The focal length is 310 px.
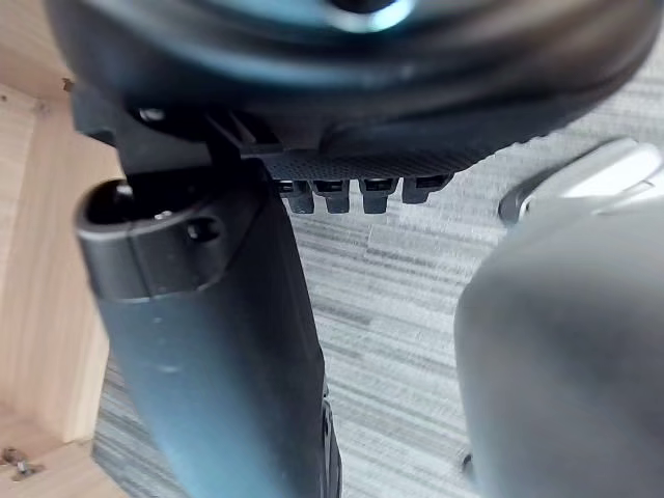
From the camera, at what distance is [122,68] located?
4.1 cm

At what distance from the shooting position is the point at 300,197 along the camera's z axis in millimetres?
111

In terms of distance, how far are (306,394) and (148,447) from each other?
3.014 feet

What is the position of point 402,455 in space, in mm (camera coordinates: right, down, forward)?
(115, 370, 570)

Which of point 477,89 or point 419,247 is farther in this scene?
point 419,247

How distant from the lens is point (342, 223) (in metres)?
0.62

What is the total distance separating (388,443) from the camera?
0.58 meters

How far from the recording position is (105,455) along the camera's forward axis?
0.77 m

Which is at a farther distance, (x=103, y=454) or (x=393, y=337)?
(x=103, y=454)

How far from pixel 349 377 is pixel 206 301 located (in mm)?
605

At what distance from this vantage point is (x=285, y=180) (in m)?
0.08

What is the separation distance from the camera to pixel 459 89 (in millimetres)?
46

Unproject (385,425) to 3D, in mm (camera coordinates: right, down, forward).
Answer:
(86, 321, 582)

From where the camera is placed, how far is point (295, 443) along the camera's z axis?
6.8cm

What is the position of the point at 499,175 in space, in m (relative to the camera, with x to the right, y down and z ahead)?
(0.277, -0.133, 0.541)

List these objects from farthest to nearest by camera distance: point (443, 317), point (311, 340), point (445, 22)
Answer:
point (443, 317), point (311, 340), point (445, 22)

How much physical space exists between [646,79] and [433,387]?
2.010 feet

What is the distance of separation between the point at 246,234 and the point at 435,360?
1.878 ft

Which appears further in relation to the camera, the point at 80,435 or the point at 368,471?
the point at 80,435

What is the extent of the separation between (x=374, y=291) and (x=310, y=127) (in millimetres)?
558

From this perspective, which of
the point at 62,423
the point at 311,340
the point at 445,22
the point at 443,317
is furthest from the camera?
the point at 62,423

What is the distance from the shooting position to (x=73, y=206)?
76.3 cm

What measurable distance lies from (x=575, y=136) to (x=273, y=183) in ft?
2.04
